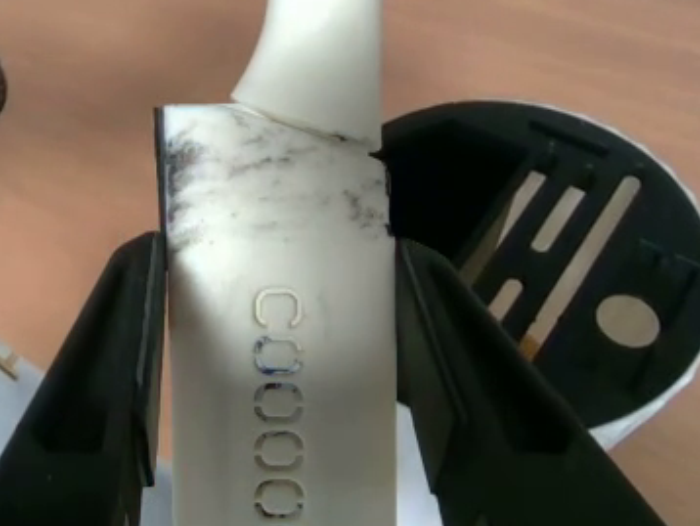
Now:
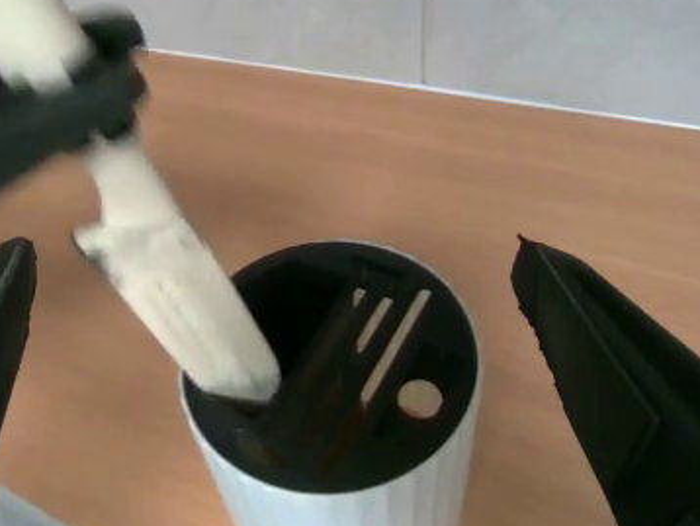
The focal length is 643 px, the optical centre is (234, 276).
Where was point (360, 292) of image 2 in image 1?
[538, 177]
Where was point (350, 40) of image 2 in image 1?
out of view
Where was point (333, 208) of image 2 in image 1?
[425, 82]
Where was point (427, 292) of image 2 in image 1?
[635, 181]
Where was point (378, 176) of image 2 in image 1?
[481, 49]
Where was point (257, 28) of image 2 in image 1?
out of view
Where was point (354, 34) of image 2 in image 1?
out of view
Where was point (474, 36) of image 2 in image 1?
out of view
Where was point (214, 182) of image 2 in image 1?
hidden
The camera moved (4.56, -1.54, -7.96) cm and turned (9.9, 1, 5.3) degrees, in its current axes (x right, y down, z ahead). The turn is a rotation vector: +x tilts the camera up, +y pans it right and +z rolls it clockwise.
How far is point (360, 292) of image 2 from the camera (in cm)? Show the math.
Same point in image 1: (538, 177)
Lens distortion: small
Corrected for the turn = (538, 177) rotated by (-9.9, -1, -5.3) degrees = (515, 263)
Parallax in x = 515 − 360 = 155 px
Pixels from centre = 515 − 234 = 281 px
Depth = (focal length × move right − pixels from centre × move ahead) ÷ parallax = (643 × 4.56 − 281 × (-7.96)) ÷ 155 = (2932.08 − (-2236.76)) ÷ 155 = 5168.84 ÷ 155 = 33.3 cm
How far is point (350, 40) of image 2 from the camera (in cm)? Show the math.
Same point in image 1: out of view, so can't triangulate
Depth ≈ 73.5 cm
